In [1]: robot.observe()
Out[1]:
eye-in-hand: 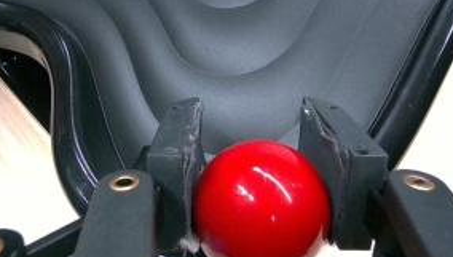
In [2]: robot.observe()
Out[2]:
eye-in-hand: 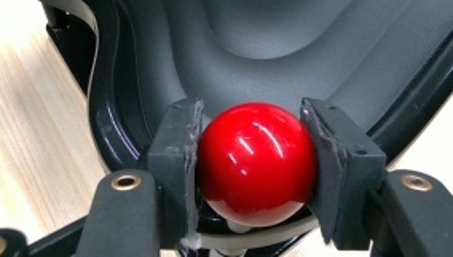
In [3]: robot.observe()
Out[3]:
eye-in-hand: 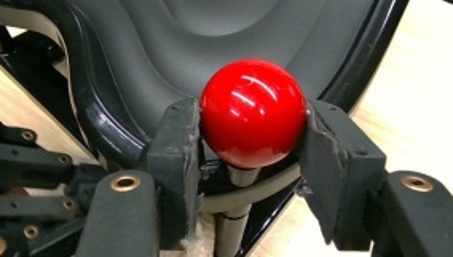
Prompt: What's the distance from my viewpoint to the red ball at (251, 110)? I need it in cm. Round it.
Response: 9

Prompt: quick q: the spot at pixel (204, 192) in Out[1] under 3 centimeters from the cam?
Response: no

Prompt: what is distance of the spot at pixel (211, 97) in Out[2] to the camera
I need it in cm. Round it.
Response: 14

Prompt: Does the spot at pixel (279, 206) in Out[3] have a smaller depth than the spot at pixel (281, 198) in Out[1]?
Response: no

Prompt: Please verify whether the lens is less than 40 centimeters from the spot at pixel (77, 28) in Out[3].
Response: yes

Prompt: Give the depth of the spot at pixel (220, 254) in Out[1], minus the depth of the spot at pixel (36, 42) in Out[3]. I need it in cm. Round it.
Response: -24

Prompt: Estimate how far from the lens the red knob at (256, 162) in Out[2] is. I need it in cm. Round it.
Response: 8

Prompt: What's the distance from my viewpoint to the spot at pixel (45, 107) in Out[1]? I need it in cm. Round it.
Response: 26

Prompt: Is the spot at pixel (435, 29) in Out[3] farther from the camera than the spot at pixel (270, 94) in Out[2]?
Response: yes

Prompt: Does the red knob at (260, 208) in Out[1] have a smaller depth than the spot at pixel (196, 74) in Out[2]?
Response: yes

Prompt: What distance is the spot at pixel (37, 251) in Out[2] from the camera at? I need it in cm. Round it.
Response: 6

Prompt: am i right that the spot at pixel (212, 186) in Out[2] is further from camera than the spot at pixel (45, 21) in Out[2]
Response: no

